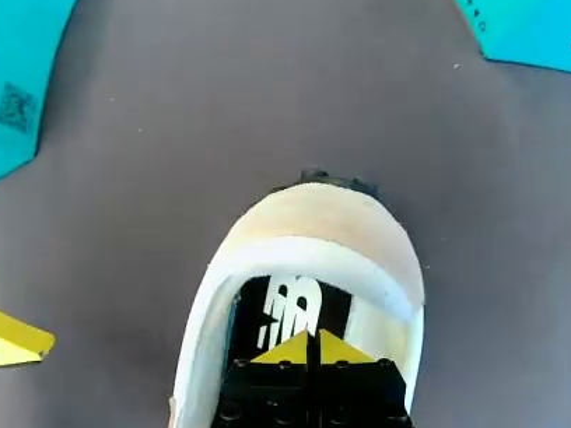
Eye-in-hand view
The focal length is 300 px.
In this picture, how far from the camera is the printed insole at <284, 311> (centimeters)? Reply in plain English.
The printed insole at <284, 311> appears at a camera distance of 13.5 centimeters.
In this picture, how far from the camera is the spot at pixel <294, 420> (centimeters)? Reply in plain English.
The spot at pixel <294, 420> appears at a camera distance of 6.1 centimeters.
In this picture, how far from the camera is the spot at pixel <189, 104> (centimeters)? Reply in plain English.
The spot at pixel <189, 104> appears at a camera distance of 19.2 centimeters.
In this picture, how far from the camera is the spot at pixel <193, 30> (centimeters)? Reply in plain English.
The spot at pixel <193, 30> appears at a camera distance of 19.9 centimeters.
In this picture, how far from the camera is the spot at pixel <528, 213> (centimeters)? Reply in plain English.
The spot at pixel <528, 213> appears at a camera distance of 16.0 centimeters.
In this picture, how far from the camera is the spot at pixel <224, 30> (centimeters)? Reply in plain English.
The spot at pixel <224, 30> appears at a camera distance of 19.6 centimeters.
